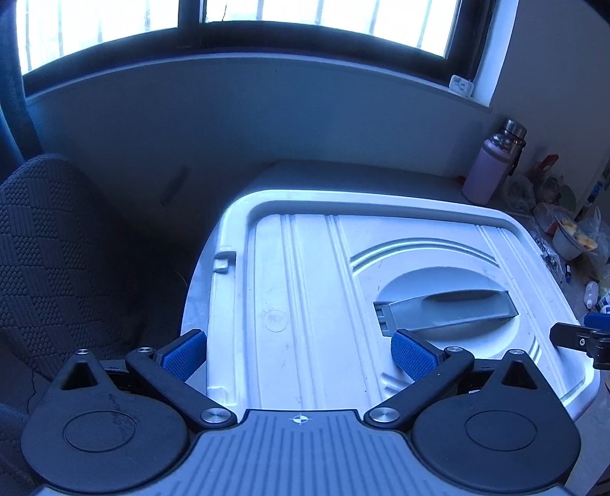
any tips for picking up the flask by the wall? Grip it around the middle of the body and keep it upright in case there's liquid inside.
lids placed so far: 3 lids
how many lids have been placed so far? 3 lids have been placed so far.
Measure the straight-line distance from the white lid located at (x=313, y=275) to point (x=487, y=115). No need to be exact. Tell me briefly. Approximately 69 centimeters.
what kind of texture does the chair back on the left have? It has a quilted-looking pattern of raised or stitched lines.
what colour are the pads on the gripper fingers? bright blue
